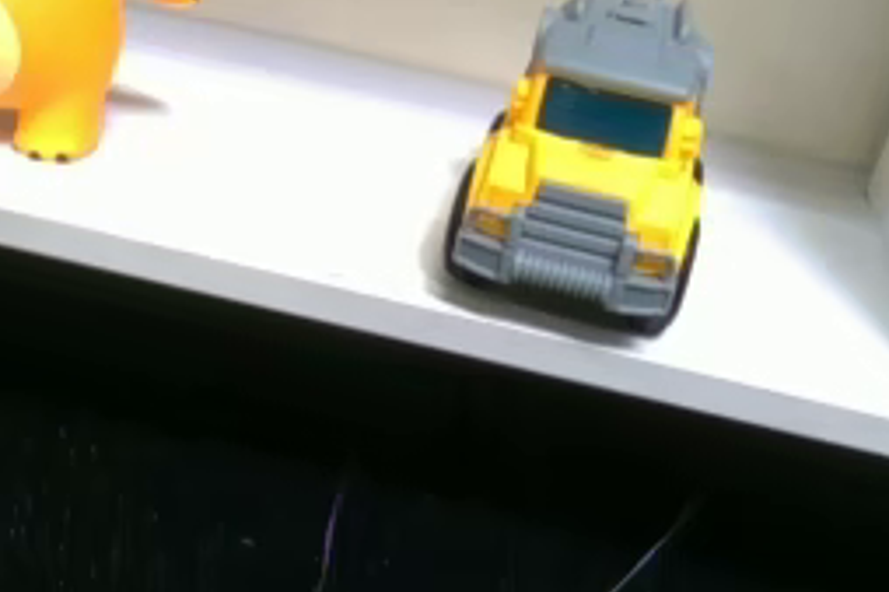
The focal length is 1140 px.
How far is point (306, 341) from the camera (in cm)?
45.5
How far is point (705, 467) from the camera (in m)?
0.428
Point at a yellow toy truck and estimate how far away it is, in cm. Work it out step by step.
Position in the image: (586, 183)
Edges: (499, 120), (702, 177)
Apparent size = √((702 − 499)² + (177 − 120)²) = 211 px
Real size ≈ 5.2 cm
Depth = focal length × real size ÷ apparent size = 1140 × 5.2 ÷ 211 = 28.1 cm
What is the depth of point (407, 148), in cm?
38.5
